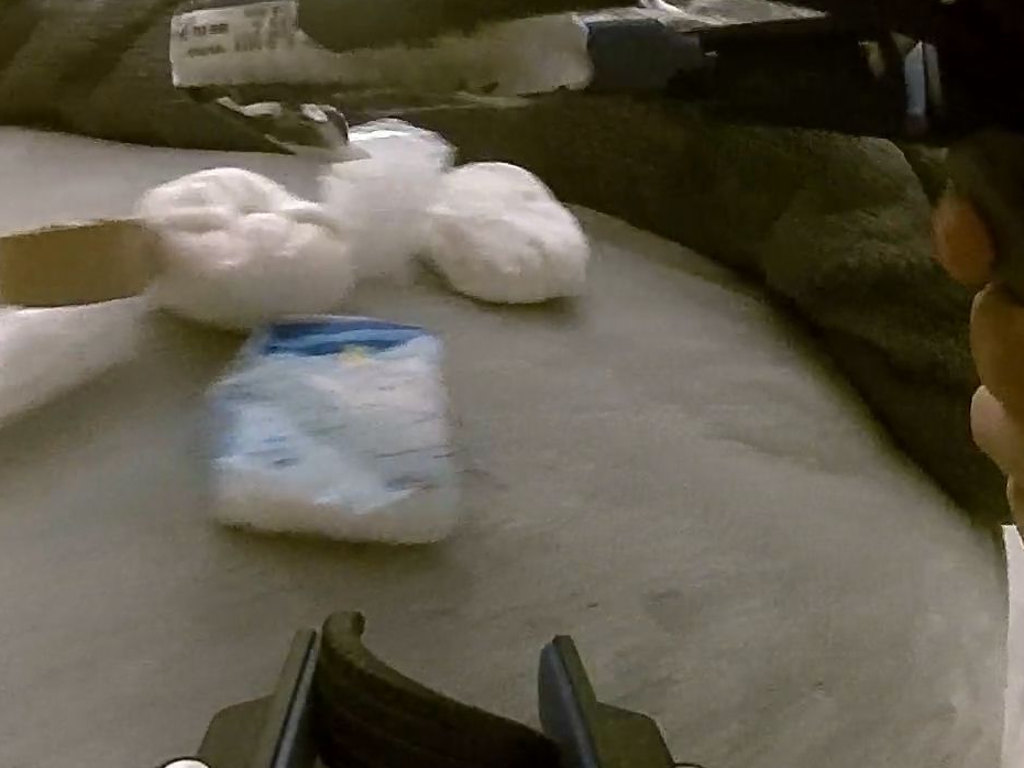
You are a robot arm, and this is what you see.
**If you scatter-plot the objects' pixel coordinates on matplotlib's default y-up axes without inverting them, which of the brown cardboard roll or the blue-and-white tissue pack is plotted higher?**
the blue-and-white tissue pack

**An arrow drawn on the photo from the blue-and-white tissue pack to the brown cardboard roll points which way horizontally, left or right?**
left

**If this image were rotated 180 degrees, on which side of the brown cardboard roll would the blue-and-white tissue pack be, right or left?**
left

